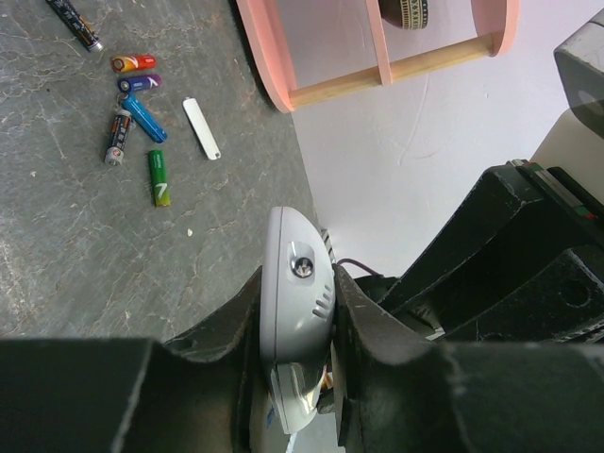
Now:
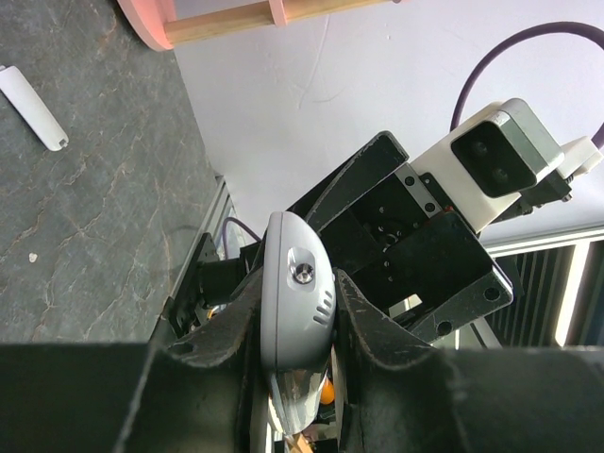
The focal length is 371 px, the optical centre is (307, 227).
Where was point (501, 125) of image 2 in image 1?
out of view
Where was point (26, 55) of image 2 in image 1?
[201, 94]
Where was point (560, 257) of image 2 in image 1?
out of view
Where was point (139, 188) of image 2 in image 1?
[262, 212]
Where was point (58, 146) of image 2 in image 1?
[214, 157]
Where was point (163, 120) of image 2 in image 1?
[282, 167]
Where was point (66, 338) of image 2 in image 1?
[204, 307]
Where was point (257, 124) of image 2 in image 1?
[360, 180]
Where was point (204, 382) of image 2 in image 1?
on the gripper
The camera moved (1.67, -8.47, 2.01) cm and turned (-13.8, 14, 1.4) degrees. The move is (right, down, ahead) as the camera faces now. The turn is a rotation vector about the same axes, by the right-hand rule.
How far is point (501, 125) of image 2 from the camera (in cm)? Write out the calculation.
Same point in image 1: out of view, so can't triangulate
Depth by eye ≈ 17.9 cm
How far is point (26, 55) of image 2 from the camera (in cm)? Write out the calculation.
Same point in image 1: (201, 94)
Lens distortion: small
Without the rotation = (201, 94) rotated by (13.8, -14, -1.4) degrees = (63, -39)
Parallax in y = -39 - 55 = -94 px
Pixels from centre = -39 - 227 = -266 px
Depth = (focal length · move down - pixels from centre · move ahead) / parallax = (371 · (-8.47) - (-266) · 2.01) / (-94) = (-3142.37 - (-534.66)) / (-94) = -2607.71 / (-94) = 27.7 cm
